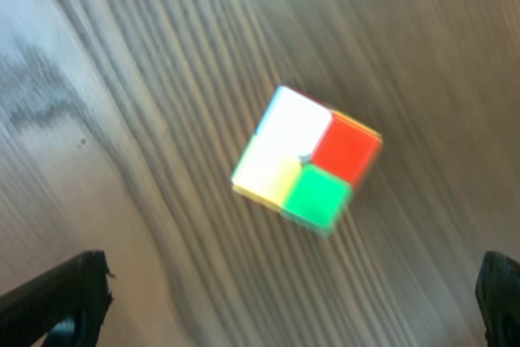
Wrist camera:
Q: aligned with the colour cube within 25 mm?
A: Yes.
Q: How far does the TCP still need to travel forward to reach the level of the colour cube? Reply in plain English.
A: The colour cube lies ahead of the gripper tips, along the gripper axis, by 77 mm.
